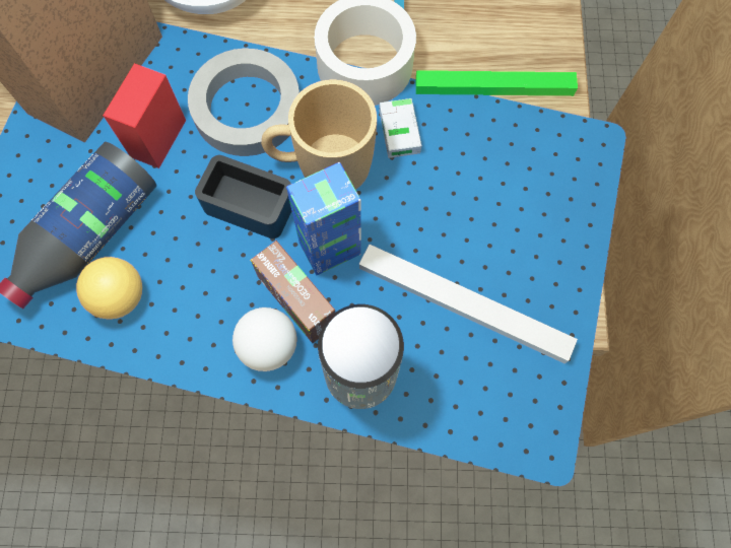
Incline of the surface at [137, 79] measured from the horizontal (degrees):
0 degrees
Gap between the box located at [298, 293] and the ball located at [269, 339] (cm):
0.4 cm
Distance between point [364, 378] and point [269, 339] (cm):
11.5 cm
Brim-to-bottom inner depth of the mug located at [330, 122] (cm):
8.4 cm
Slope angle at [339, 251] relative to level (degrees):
90 degrees
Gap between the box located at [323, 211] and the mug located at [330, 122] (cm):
2.5 cm
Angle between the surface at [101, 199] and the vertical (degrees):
57 degrees
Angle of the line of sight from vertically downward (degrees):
18 degrees
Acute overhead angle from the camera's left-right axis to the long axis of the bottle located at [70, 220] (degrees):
55 degrees
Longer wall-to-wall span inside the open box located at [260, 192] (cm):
7.1 cm
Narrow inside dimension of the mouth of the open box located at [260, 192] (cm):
3.7 cm
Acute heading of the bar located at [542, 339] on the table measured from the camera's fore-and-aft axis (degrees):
65 degrees
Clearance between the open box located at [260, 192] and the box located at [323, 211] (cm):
2.0 cm
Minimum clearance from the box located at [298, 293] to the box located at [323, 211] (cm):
1.5 cm
